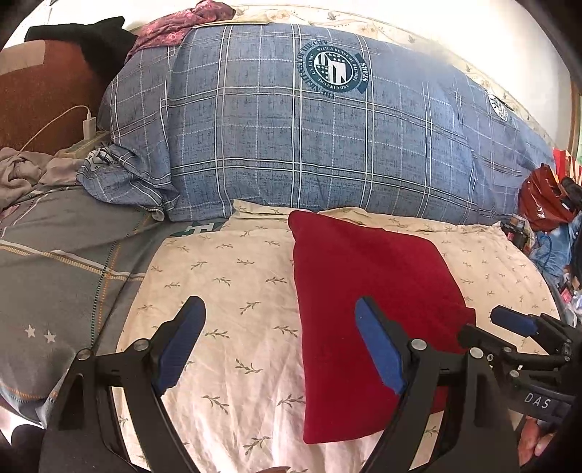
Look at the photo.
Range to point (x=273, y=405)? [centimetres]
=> 16
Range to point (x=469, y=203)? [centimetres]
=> 42
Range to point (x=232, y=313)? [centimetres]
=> 24
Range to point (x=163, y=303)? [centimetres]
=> 25
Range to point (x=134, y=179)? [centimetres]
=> 37
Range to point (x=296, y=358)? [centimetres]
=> 20
